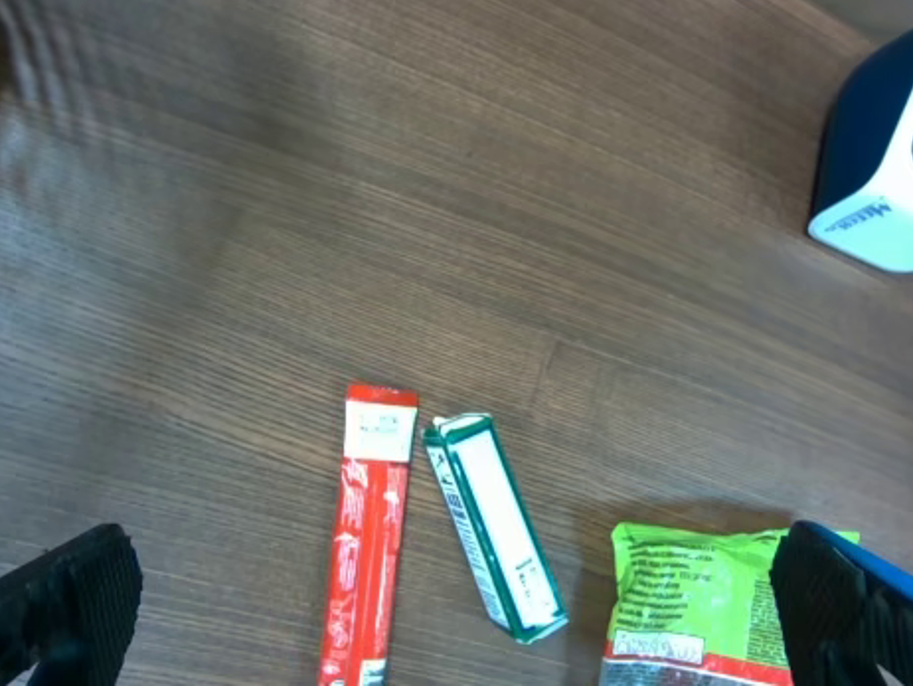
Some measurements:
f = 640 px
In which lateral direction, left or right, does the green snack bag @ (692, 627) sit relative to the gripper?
right
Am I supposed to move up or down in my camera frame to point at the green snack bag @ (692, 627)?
down
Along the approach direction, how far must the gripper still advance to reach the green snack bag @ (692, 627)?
0.141m
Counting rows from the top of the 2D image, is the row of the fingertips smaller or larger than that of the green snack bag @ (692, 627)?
smaller
